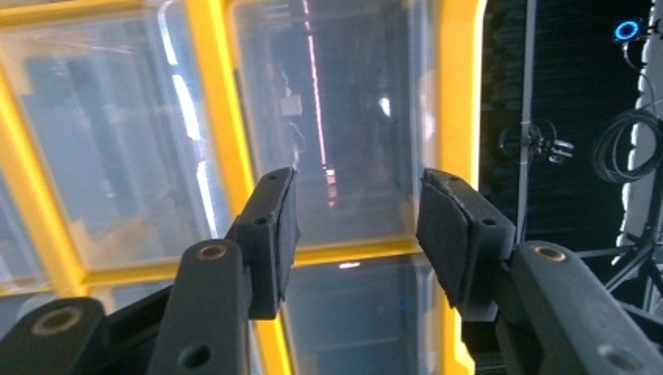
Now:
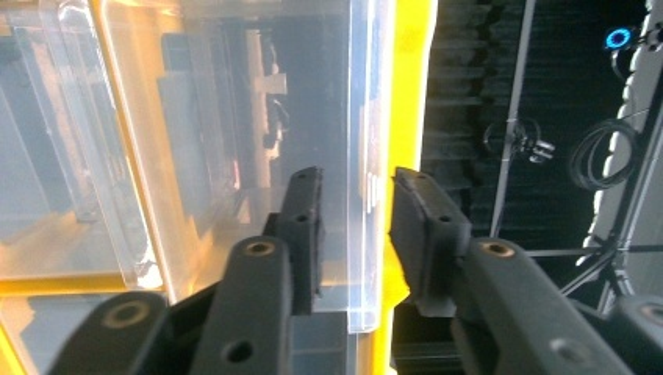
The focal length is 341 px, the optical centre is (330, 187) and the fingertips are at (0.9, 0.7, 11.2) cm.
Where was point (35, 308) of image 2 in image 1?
[115, 295]
